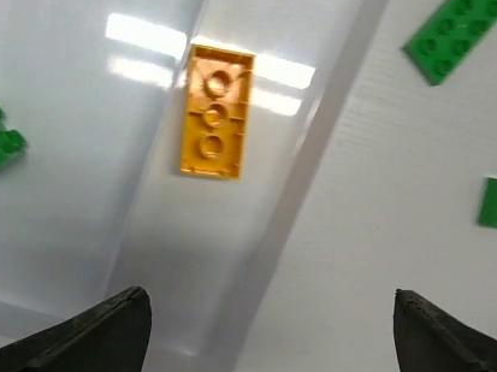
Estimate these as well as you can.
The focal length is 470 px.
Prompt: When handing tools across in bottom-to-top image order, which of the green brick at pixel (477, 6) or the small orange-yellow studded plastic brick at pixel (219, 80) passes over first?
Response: the small orange-yellow studded plastic brick

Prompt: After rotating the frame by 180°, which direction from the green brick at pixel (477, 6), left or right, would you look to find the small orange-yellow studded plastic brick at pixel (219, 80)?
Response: right

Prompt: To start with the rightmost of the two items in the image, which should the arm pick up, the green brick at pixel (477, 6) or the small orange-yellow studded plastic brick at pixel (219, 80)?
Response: the green brick

